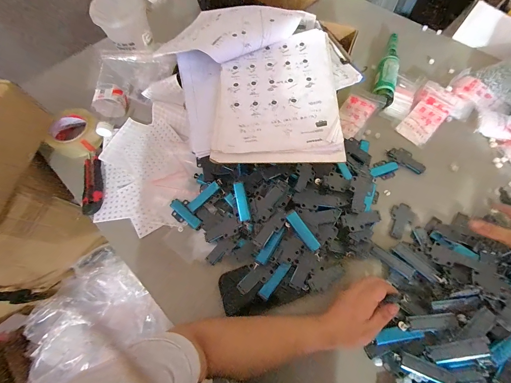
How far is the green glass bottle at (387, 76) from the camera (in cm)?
59.8
